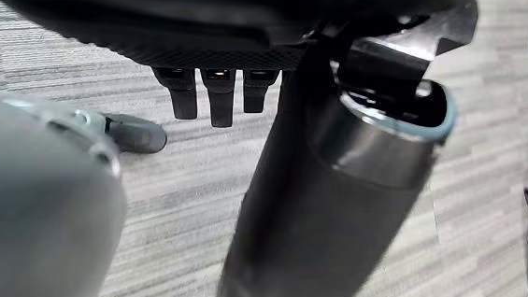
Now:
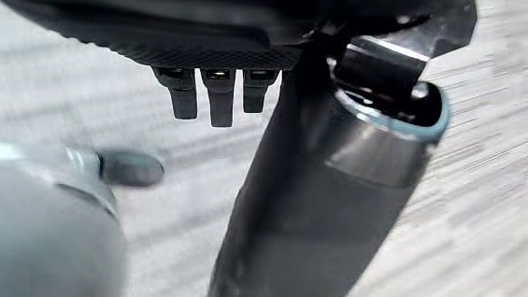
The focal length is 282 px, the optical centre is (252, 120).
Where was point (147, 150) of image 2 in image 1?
[152, 119]
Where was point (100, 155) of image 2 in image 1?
[106, 116]
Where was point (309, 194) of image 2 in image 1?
on the gripper
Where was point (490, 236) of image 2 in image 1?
[472, 237]
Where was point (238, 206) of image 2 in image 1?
on the gripper
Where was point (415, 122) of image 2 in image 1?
on the gripper
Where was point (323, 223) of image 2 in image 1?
on the gripper
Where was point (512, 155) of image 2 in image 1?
[497, 160]
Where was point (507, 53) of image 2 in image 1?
[497, 63]
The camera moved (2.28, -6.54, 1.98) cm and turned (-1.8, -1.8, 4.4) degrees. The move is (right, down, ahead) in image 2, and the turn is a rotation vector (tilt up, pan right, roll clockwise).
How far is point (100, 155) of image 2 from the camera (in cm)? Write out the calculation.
Match in image 1: (106, 116)
Lens distortion: small
With the camera's turn undone = (106, 116) rotated by (1.8, 1.8, -4.4) degrees = (117, 118)
Parallax in y = 118 - 155 = -37 px
Pixels from centre = 118 - 120 = -2 px
Depth = (focal length · move down - pixels from centre · move ahead) / parallax = (282 · (-6.54) - (-2) · 1.98) / (-37) = (-1844.28 - (-3.96)) / (-37) = -1840.32 / (-37) = 49.7 cm
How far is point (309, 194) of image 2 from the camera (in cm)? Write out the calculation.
Match in image 1: it moves with the camera, so can't triangulate
Depth by eye ≈ 6.5 cm
